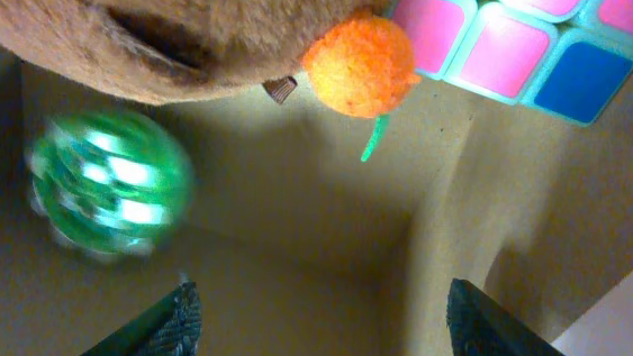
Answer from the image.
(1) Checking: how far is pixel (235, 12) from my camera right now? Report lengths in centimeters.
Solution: I'd estimate 6.8 centimeters.
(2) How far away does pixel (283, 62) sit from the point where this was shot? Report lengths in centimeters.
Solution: Roughly 7.7 centimeters from the viewpoint.
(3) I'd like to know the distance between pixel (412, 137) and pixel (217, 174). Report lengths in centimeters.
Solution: Straight line: 9.3 centimeters.
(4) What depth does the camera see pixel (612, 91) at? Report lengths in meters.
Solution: 0.081 meters or so.
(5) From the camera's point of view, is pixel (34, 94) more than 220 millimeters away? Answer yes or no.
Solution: no
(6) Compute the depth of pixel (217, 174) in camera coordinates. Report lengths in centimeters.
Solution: Pixel (217, 174) sits about 17.7 centimeters away.
